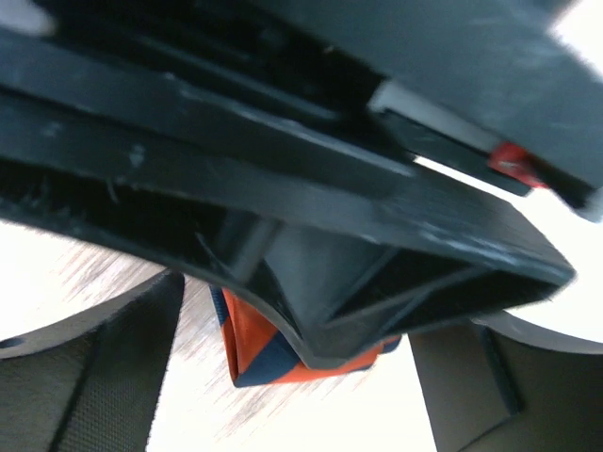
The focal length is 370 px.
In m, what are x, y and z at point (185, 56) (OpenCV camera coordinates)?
(-0.009, -0.013, 0.029)

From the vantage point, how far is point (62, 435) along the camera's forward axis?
0.231 feet

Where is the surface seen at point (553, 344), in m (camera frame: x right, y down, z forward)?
(0.048, 0.022, 0.070)

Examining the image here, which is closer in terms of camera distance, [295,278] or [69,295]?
[295,278]

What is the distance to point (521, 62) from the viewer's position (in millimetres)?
35

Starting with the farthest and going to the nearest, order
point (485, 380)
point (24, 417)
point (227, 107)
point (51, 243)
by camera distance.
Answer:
point (51, 243) > point (485, 380) > point (24, 417) > point (227, 107)

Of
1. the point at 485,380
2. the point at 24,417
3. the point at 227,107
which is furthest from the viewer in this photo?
the point at 485,380

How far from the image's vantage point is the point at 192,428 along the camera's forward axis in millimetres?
161

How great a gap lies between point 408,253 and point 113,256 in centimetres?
13.0

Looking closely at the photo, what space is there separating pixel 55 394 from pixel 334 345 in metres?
0.07

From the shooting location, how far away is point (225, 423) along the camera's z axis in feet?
0.53

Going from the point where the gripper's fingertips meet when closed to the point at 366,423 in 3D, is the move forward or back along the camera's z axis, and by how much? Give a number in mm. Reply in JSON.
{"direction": "forward", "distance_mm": 19}

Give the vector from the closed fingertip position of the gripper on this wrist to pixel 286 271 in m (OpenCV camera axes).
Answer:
(0.000, -0.010, -0.076)

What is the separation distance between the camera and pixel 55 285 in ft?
0.50

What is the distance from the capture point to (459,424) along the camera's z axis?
9.5 centimetres

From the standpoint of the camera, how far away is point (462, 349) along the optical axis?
94 mm

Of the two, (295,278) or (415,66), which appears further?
(295,278)

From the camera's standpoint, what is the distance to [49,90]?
24 mm

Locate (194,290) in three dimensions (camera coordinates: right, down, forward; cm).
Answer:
(-4.6, 2.7, 15.9)

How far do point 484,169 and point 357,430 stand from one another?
0.14 metres

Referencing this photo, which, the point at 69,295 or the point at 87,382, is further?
the point at 69,295

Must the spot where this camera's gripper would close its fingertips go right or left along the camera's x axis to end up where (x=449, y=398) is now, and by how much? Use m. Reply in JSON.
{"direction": "right", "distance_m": 0.044}

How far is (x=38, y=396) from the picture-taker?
62 millimetres

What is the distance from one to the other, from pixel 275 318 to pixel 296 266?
0.01 meters

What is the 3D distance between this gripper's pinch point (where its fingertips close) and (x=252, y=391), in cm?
5.8

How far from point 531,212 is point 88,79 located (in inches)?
7.66
